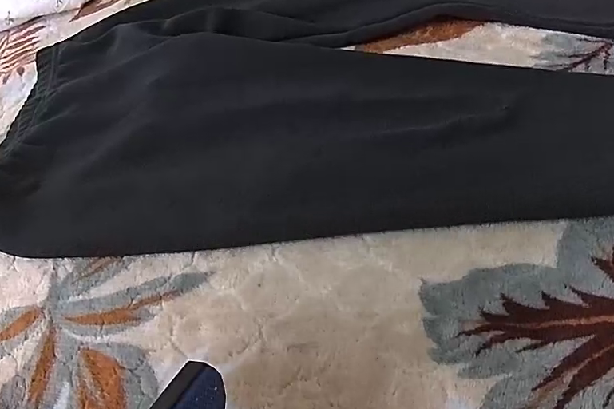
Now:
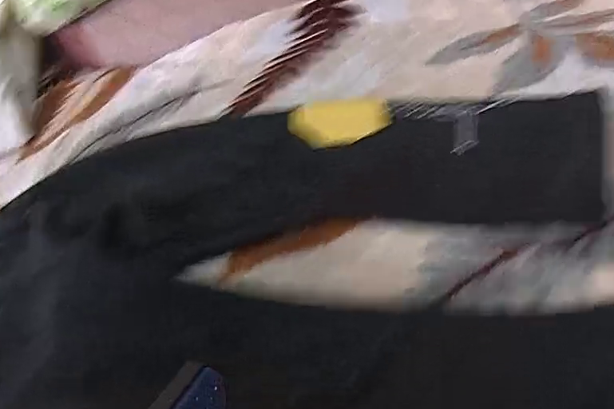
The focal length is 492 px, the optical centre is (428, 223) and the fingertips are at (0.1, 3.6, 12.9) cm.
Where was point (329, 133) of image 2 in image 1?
out of view
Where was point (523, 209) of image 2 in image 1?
[610, 26]
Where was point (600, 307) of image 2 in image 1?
out of view
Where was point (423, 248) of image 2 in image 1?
[537, 43]
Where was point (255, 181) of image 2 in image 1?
out of view
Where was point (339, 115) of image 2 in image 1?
out of view
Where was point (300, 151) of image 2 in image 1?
out of view
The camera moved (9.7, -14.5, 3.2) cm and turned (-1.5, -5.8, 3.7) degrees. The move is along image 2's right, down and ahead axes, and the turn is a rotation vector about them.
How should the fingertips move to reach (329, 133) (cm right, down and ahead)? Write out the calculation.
Match in image 1: out of view, so can't triangulate
Estimated depth ~ 31.5 cm
Right of the camera ~ -6.6 cm
Down from the camera ~ -6.0 cm
From the fingertips = (right, down, depth) - fingertips = (-6.6, -6.0, 31.5) - (0.1, 3.6, 12.9) = (-6.7, -9.6, 18.6) cm
Is that point where the fingertips would close? no
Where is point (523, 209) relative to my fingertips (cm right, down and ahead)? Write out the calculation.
Match in image 1: (610, 26)
Lens distortion: too large to triangulate
Estimated depth ~ 25.5 cm
Right of the camera = (x - centre x) * depth / focal length = (523 - 428) * 25.5 / 492 = 4.9 cm
Down from the camera = (y - centre y) * depth / focal length = (209 - 223) * 25.5 / 492 = -0.7 cm
From the fingertips = (right, down, depth) - fingertips = (4.9, -0.7, 25.5) - (0.1, 3.6, 12.9) = (4.8, -4.3, 12.6) cm
Is that point where the fingertips would close? no
